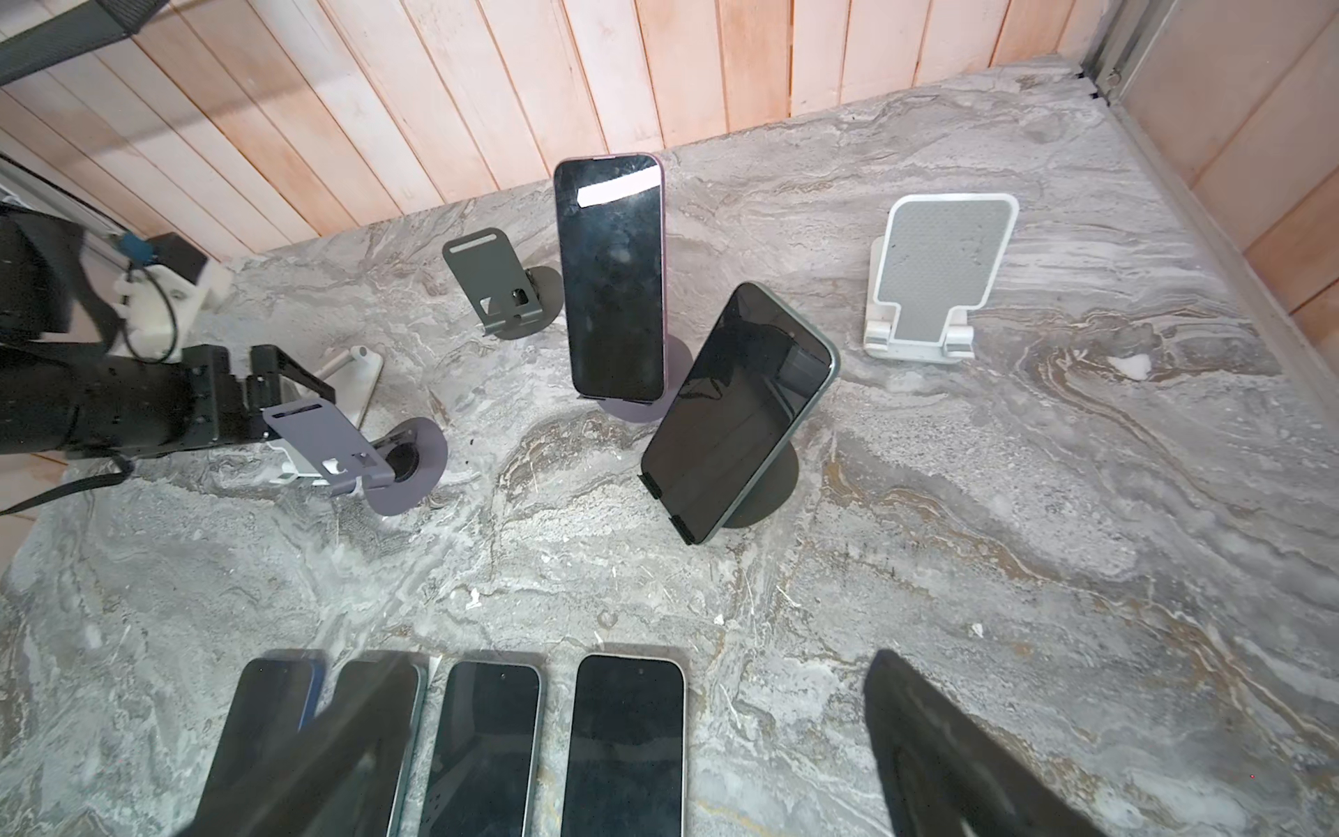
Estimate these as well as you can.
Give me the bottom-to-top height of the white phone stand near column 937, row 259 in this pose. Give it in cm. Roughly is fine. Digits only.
10
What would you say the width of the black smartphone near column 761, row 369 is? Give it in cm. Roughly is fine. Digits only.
7
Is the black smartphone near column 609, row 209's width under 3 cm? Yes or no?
no
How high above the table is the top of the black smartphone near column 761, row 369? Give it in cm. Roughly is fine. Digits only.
12
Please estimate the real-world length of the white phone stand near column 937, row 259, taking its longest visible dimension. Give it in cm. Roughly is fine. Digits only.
11
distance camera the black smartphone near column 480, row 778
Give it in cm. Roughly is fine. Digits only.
29
